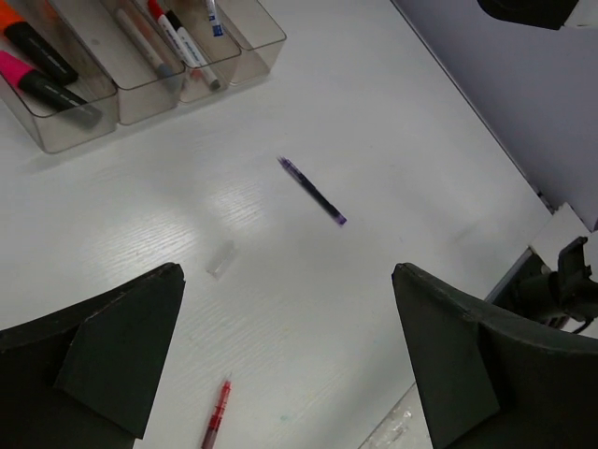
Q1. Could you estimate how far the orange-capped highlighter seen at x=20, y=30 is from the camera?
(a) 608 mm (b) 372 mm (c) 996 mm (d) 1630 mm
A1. b

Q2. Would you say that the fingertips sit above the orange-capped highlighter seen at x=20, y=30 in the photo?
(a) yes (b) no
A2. b

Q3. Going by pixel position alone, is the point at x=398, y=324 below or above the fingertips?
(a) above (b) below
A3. b

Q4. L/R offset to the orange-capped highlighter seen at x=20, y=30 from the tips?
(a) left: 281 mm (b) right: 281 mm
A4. a

